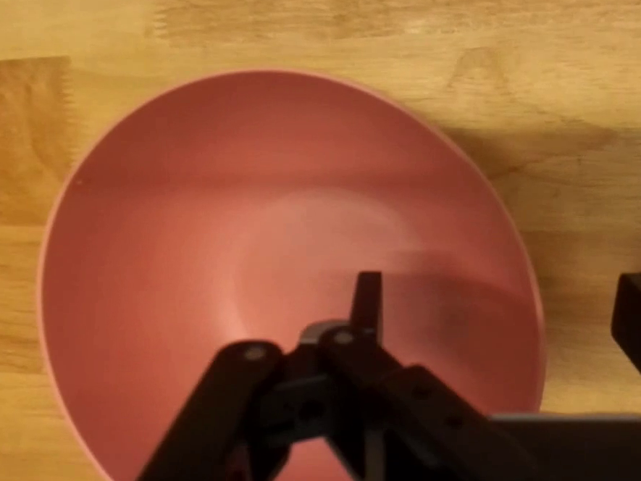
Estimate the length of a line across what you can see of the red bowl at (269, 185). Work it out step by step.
Physical span ≈ 16.9 cm
Edges: (39, 309), (508, 216)
Apparent span = √((508 - 39)² + (309 - 216)²) = 478 px
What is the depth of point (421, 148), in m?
0.184
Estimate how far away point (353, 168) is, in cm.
21.6
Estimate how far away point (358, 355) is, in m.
0.113
